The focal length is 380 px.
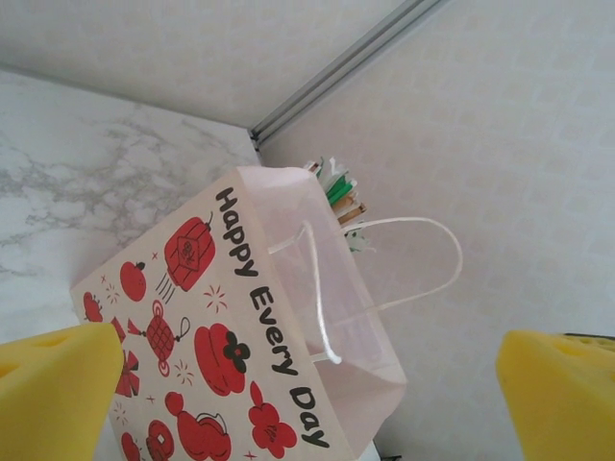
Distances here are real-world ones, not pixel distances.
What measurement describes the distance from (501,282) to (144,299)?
1.762ft

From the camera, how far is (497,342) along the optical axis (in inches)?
24.21

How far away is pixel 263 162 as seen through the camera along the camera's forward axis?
876 millimetres

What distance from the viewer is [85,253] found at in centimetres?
42.8

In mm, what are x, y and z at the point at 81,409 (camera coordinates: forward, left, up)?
(80, 48, -39)

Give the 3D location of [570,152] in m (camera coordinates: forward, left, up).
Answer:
(0.548, -0.389, 0.113)

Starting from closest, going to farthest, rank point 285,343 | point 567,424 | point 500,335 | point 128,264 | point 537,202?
point 567,424 < point 285,343 < point 128,264 < point 537,202 < point 500,335

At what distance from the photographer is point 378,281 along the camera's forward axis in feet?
2.390

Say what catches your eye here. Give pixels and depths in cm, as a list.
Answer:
- paper bag (211, 317): 28.4 cm

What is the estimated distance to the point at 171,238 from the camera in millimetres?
305

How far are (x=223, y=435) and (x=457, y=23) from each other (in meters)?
0.687

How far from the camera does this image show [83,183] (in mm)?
464

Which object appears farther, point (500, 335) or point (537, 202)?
point (500, 335)

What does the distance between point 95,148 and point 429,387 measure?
0.668m

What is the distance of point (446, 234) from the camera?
0.653m

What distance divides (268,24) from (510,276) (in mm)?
549

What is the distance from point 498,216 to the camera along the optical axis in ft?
1.990

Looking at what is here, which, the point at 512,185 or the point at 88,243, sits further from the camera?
the point at 512,185
